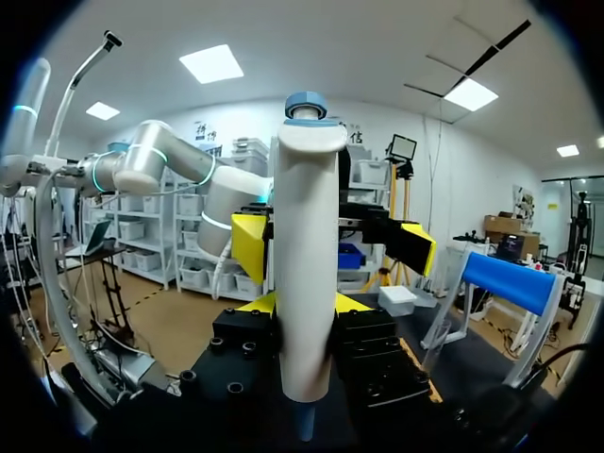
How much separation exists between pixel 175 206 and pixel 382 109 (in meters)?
2.970

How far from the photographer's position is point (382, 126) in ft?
7.694

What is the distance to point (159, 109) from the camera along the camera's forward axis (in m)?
2.202

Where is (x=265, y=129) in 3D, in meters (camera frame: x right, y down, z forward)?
(-0.532, -1.195, 2.395)

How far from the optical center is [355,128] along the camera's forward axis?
7.742ft

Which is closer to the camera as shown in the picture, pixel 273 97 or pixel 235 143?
pixel 235 143

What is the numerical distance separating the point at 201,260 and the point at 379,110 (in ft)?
10.297

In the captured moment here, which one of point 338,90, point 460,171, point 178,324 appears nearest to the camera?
point 178,324

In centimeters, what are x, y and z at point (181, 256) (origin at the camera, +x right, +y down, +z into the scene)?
(-162.3, 46.4, 220.7)

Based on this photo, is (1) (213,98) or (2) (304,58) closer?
(2) (304,58)

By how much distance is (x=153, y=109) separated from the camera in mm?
2177

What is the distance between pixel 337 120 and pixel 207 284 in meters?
2.622

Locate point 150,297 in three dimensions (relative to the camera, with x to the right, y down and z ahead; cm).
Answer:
(-181.3, 89.9, 166.2)

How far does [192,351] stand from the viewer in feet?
3.596

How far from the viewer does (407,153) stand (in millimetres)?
1654

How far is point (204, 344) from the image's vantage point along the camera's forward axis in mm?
1220

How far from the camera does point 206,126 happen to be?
2414mm

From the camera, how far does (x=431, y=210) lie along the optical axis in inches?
93.43

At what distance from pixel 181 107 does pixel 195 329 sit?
121.46 inches

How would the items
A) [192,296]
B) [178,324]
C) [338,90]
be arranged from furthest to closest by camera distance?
[338,90] → [192,296] → [178,324]

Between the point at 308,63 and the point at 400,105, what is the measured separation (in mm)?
1437

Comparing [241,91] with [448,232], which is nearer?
[241,91]

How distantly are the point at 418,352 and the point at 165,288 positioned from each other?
8.796ft
